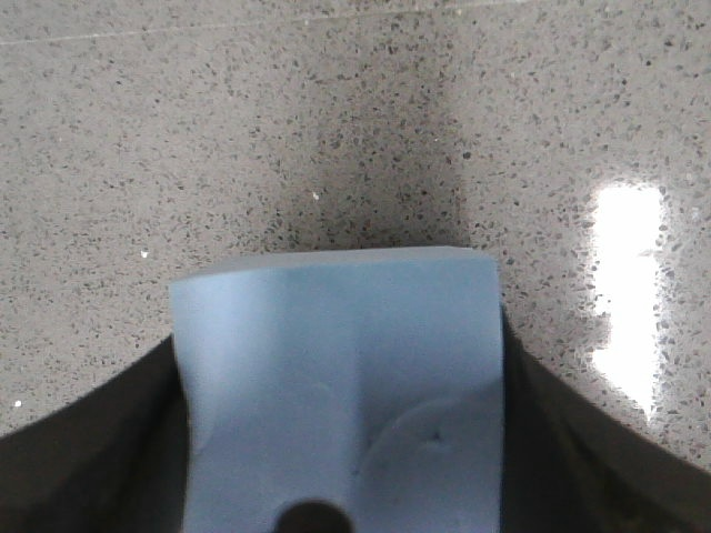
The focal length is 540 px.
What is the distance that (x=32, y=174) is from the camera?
11.27 inches

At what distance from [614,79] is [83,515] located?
216 mm

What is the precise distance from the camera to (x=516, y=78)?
220 mm

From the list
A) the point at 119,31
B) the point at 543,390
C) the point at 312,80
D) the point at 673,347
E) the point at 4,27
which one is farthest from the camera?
the point at 4,27

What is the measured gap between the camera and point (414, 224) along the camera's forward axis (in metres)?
0.23

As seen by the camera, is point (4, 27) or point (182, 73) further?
point (4, 27)

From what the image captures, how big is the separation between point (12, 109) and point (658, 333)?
32.4cm

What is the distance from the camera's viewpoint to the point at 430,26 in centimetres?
22.9

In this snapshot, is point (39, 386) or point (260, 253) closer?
point (260, 253)

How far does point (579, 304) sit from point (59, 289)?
24.7 centimetres

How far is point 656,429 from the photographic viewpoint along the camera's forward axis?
20.4 cm

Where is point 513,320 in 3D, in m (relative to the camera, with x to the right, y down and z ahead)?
(0.063, 0.031, 0.218)

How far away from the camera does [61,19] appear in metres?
0.28

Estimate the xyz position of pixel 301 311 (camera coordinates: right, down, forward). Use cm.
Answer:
(-0.9, 1.2, 9.3)

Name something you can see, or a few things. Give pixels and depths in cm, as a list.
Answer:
- held block (346, 389): 9.4 cm

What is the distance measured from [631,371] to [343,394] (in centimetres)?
15.6

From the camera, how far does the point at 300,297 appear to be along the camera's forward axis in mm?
93

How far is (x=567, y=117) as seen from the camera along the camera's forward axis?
214 mm
